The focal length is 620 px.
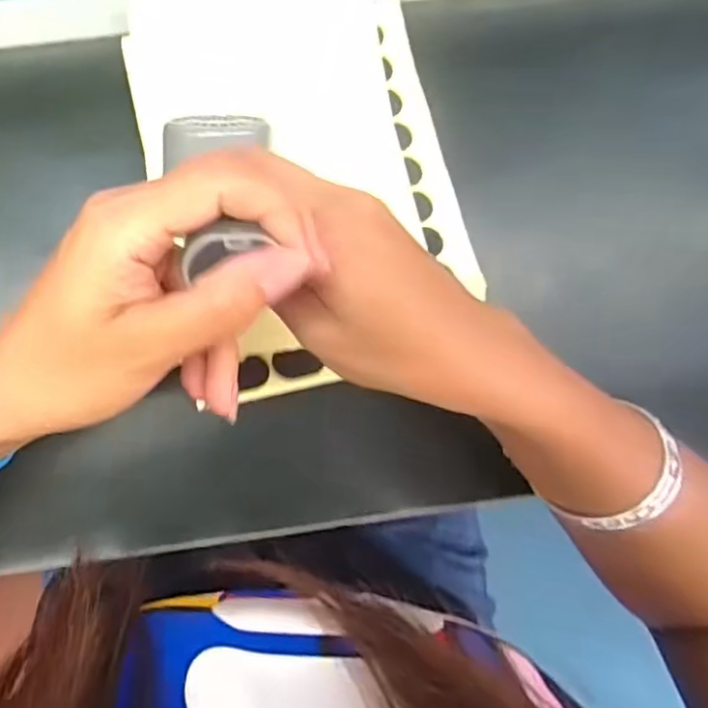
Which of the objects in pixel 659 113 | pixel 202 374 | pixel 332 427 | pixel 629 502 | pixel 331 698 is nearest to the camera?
pixel 202 374

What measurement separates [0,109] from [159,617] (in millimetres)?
286

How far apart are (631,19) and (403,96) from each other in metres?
0.20

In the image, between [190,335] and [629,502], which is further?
[629,502]

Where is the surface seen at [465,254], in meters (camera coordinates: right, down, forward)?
(0.062, -0.063, 0.389)

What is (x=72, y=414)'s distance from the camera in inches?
7.43

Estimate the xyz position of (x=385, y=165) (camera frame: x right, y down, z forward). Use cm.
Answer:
(1.8, -11.4, 37.2)

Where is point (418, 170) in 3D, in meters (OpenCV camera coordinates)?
(0.037, -0.111, 0.376)

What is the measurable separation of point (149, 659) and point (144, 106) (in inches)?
10.79

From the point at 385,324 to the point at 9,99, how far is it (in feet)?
0.89

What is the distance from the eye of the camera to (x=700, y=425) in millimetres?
697

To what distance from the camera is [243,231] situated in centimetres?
19.0

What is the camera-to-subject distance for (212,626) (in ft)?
0.90

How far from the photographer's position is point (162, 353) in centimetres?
18.1

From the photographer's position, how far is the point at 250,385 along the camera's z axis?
1.166 feet

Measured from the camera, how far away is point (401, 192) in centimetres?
37.5

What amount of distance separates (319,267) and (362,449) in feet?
0.89

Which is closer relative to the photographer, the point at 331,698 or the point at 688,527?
the point at 331,698

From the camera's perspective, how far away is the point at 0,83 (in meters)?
0.32

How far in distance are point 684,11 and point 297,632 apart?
45.4 centimetres

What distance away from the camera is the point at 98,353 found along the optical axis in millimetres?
178

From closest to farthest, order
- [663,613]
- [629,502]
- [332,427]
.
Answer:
[629,502], [663,613], [332,427]

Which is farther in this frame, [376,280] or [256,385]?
[256,385]
